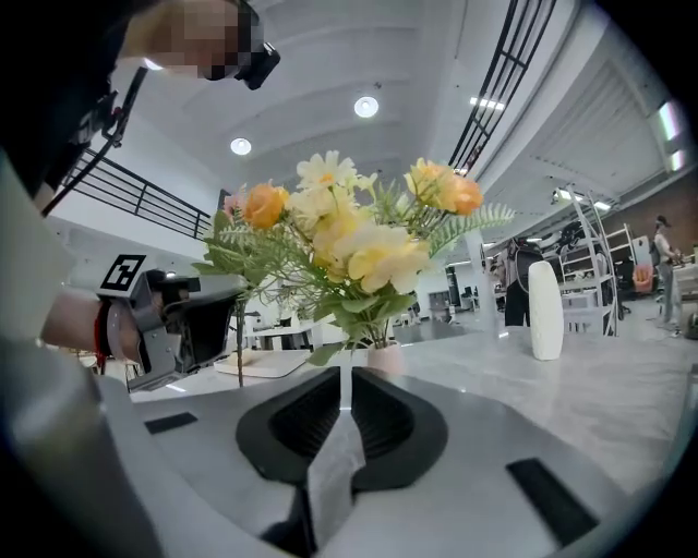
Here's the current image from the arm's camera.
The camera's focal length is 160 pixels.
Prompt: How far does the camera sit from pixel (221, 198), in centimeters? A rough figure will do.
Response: Approximately 346 cm.

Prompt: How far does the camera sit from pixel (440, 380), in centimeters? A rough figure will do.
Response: Approximately 31 cm.

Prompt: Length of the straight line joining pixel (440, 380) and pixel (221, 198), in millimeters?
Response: I'd say 5353 mm.

